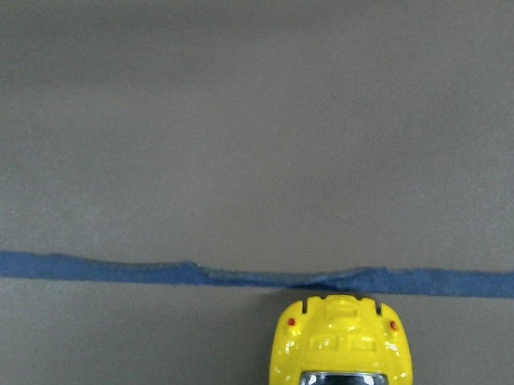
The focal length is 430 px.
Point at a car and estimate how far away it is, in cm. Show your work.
Location: (341, 371)
Edge pixels: (270, 370), (412, 370)
Apparent size = 412 − 270 = 142 px
True size ≈ 4.6 cm
Distance from the camera = focal length × true size / apparent size = 430 × 4.6 / 142 = 13.9 cm
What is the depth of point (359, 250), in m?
0.160
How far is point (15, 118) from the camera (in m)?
0.159
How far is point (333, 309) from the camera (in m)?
0.144
